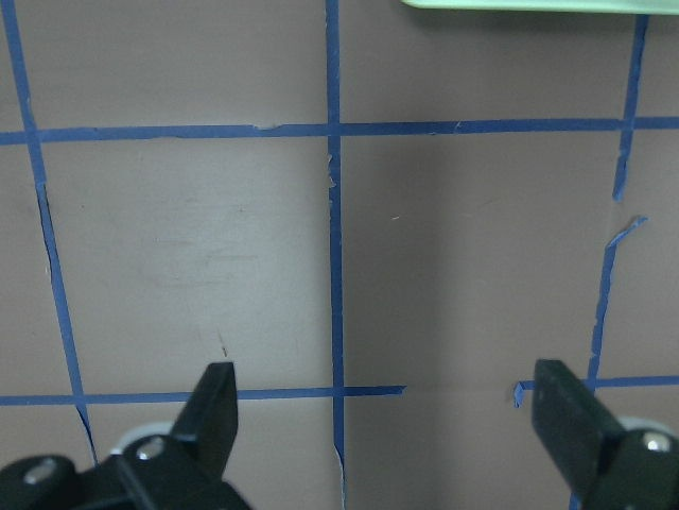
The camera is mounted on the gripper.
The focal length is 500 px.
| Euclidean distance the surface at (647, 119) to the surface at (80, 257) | 48.3 cm |
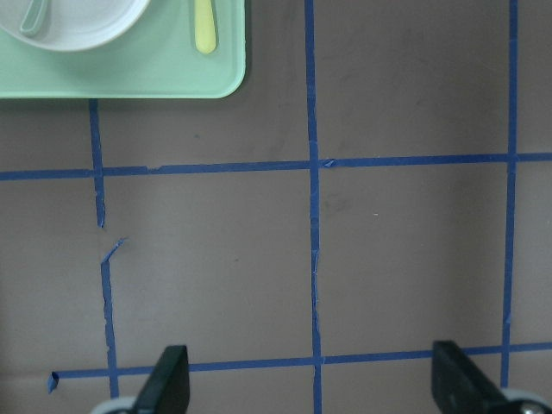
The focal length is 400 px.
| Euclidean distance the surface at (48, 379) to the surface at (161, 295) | 16.7 cm |
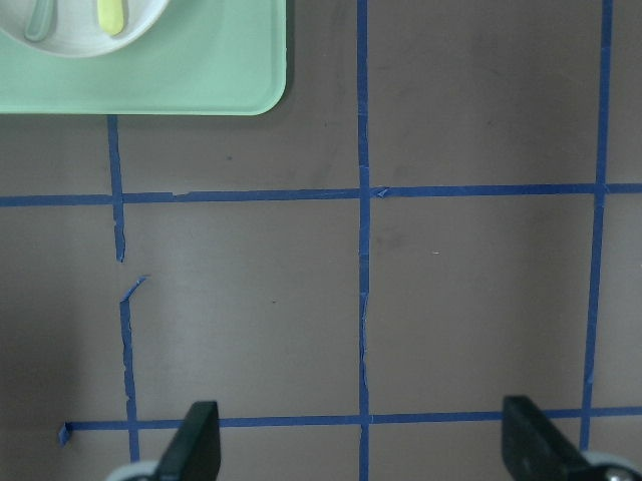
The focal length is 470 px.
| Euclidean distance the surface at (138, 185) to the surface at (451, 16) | 34.3 cm |
